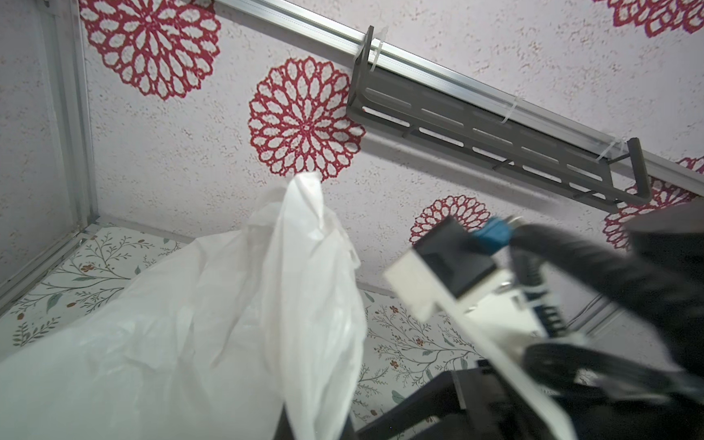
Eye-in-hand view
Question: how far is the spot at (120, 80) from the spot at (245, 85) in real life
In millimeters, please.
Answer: 204 mm

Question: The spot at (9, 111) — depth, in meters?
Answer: 0.311 m

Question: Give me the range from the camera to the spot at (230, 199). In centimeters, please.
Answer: 52.6 cm

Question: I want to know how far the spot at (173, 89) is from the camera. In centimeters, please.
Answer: 41.6 cm

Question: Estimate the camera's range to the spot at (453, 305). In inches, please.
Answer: 5.1 in

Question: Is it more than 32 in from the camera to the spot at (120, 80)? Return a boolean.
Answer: false

